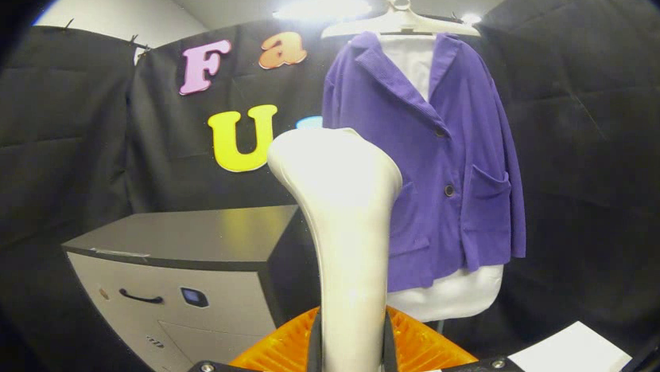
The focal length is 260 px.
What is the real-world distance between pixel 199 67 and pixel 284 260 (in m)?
1.196

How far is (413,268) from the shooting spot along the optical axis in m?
0.462

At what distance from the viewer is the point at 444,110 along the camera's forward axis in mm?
451

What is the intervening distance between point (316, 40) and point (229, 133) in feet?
2.103

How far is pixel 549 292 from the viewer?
623 millimetres

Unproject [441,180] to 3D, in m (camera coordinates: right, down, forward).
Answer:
(0.205, -0.013, 0.449)

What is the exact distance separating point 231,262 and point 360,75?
43.6 centimetres

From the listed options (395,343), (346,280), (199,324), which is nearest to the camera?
(395,343)

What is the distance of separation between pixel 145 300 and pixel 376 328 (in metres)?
0.427

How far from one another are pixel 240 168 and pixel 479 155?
93.8 centimetres

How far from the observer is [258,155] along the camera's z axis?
1.091 meters

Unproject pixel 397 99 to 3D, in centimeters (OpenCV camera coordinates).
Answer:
(12.3, -18.7, 45.4)

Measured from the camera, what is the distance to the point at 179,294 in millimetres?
315

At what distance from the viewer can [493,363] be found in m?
0.055

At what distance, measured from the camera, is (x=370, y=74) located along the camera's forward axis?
0.460m

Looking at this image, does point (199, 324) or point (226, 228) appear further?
point (226, 228)

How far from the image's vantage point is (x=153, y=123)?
1014mm

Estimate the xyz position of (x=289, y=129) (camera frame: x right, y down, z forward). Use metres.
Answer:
(-0.178, -0.279, 1.092)

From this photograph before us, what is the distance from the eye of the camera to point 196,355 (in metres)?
0.353

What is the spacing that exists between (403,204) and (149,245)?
0.471 metres

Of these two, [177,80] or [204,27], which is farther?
[204,27]

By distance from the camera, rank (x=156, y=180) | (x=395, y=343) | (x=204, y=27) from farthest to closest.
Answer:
(x=204, y=27) > (x=156, y=180) > (x=395, y=343)

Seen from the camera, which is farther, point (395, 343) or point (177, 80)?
point (177, 80)
